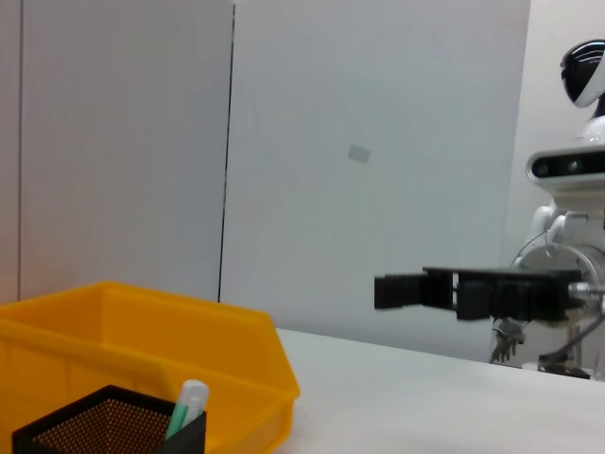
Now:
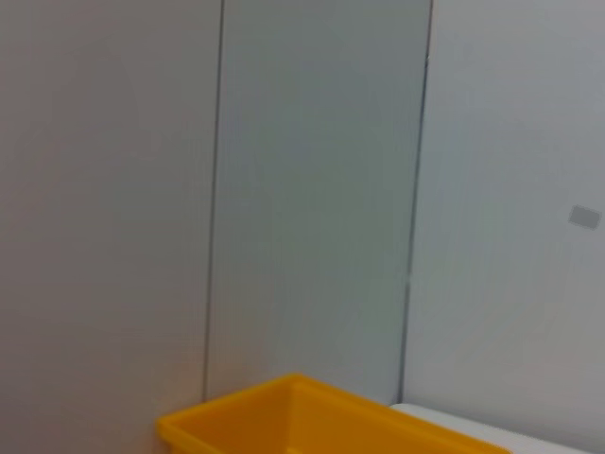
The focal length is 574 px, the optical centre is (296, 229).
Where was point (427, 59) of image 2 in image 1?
[232, 14]
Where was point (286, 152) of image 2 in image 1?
[91, 86]
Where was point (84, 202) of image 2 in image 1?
out of view
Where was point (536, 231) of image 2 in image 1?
[324, 166]
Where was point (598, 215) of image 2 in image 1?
[369, 151]
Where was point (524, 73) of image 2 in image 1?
[311, 31]
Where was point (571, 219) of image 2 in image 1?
[349, 156]
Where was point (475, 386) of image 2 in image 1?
[280, 299]
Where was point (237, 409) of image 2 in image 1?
[51, 306]
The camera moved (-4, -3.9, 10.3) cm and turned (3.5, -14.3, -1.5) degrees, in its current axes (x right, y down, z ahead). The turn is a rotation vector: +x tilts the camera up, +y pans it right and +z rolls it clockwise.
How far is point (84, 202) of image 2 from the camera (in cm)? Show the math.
In image 1: out of view, so can't triangulate
Depth: about 32.0 cm
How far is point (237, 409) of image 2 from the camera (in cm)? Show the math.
In image 1: (51, 306)
Lens distortion: small
With the camera's turn undone = (51, 306) rotated by (-3.5, 14.3, 1.5) degrees = (203, 331)
Disparity in y = 331 - 409 = -78 px
Pixels from centre = 331 - 229 = 102 px
Depth = (focal length * move down - pixels from centre * move ahead) / disparity = (574 * (-3.9) - 102 * 10.3) / (-78) = (-2238.6 - 1050.6) / (-78) = -3289.2 / (-78) = 42.2 cm
